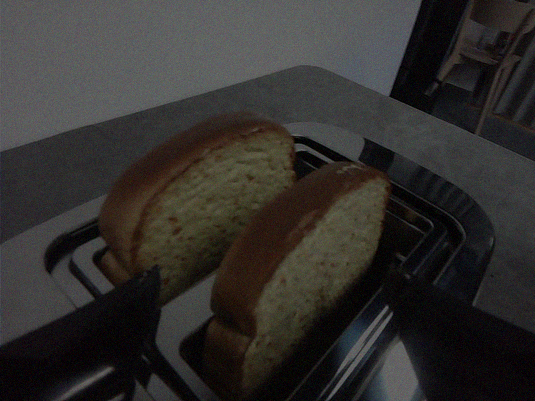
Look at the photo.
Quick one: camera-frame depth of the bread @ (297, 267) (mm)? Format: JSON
{"answer_mm": 127}

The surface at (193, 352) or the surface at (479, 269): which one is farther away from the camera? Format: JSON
{"answer": "surface at (479, 269)"}

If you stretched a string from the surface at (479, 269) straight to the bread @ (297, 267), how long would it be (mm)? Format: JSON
{"answer_mm": 106}

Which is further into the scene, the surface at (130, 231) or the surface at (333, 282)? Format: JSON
{"answer": "surface at (333, 282)"}

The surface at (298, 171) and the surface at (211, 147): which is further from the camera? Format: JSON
{"answer": "surface at (298, 171)"}

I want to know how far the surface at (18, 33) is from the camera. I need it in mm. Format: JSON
{"answer_mm": 424}

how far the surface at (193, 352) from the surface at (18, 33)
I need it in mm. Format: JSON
{"answer_mm": 457}

